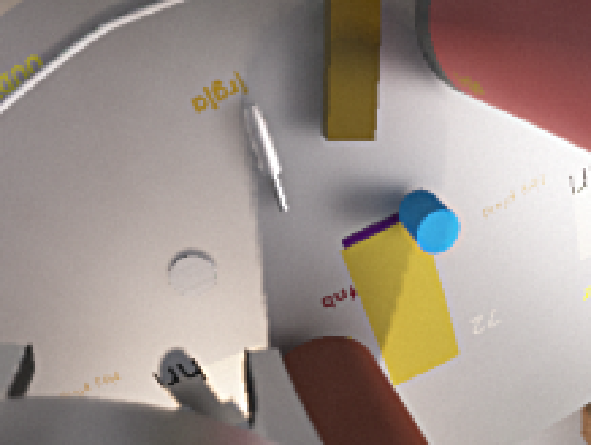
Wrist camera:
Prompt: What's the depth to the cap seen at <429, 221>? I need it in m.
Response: 0.212 metres.

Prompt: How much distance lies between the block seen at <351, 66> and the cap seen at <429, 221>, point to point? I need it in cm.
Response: It comes to 7.0 centimetres.

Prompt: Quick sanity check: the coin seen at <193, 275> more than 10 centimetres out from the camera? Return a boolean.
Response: True

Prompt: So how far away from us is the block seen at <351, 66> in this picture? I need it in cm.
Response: Looks like 19.4 centimetres.

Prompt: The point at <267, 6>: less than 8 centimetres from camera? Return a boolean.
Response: False

